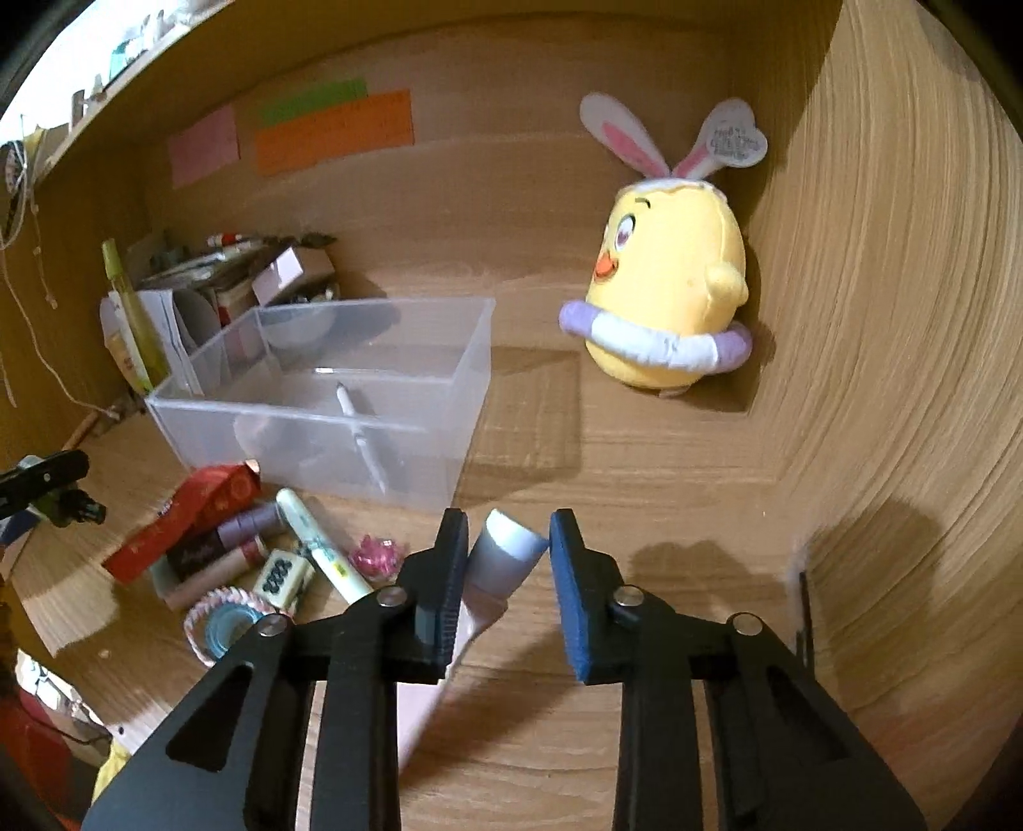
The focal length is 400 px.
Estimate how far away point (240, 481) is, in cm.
21.9
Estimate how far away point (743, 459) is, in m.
0.256
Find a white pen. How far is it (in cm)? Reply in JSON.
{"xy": [378, 477], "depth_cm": 22.4}
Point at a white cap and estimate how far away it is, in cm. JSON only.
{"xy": [506, 549], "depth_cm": 10.5}
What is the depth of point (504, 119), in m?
0.300
